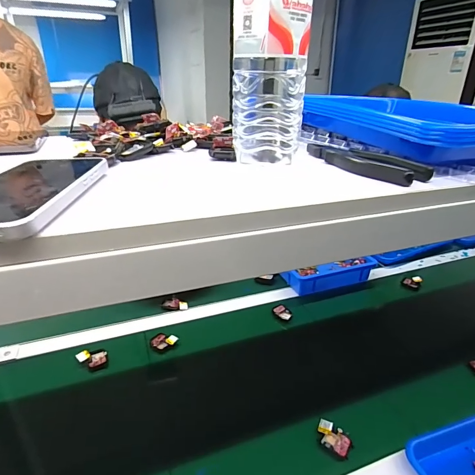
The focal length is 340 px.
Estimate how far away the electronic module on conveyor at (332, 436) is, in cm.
52.1
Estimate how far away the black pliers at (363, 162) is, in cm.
37.4
